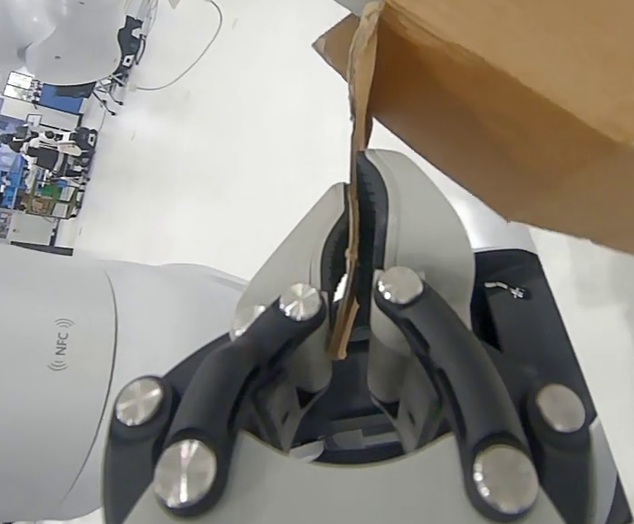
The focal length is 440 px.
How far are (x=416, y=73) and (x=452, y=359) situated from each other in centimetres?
8.0

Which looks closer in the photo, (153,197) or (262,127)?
(262,127)

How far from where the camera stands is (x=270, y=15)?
2421mm

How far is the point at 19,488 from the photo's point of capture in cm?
32.6

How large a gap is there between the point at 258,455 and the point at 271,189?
7.090 ft

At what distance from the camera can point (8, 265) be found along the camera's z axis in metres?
0.344

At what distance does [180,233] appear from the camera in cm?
297.9

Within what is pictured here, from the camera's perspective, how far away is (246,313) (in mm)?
90

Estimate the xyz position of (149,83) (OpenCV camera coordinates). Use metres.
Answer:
(-1.628, -1.752, 4.137)

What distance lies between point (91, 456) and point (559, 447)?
0.354 meters

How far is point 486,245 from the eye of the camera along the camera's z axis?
690 millimetres

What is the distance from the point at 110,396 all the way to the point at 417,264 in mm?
316

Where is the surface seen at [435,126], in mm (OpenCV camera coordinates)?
(37, -41, 125)

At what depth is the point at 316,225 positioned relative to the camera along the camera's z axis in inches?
4.16

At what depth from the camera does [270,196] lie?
2187mm

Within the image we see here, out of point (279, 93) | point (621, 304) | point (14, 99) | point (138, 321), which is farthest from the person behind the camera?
point (14, 99)

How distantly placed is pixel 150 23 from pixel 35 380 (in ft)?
16.689

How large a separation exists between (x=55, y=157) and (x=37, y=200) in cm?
51.8

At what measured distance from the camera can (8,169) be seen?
4586mm

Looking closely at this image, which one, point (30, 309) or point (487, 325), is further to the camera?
point (487, 325)

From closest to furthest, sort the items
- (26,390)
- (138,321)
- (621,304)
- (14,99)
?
1. (621,304)
2. (26,390)
3. (138,321)
4. (14,99)

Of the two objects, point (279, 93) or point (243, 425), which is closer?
point (243, 425)

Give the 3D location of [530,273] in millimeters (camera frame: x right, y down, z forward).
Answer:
(338, 17, 673)
